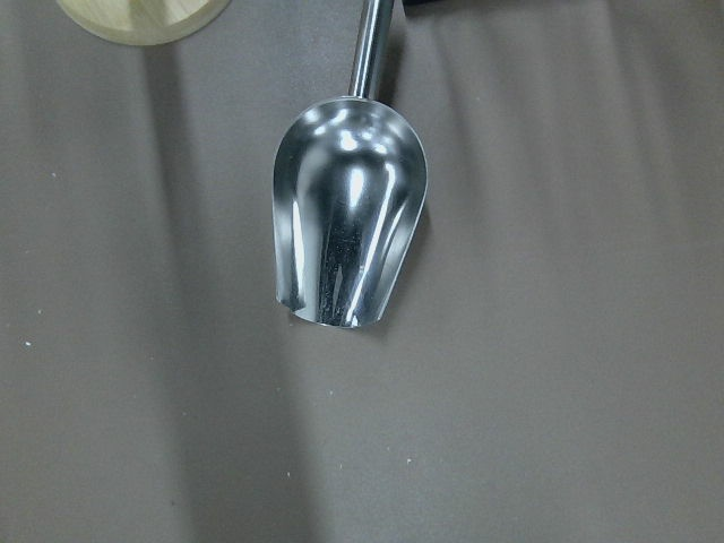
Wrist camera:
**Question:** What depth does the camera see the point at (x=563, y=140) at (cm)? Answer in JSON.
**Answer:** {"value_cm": 36.1}

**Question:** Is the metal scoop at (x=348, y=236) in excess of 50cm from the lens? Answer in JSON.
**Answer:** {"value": false}

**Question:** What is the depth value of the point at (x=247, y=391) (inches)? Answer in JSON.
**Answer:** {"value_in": 14.1}

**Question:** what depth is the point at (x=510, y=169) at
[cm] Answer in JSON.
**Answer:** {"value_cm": 36.1}

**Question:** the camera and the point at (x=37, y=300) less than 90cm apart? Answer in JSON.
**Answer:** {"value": true}

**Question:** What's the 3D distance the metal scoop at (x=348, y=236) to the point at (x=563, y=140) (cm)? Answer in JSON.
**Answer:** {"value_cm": 16.5}

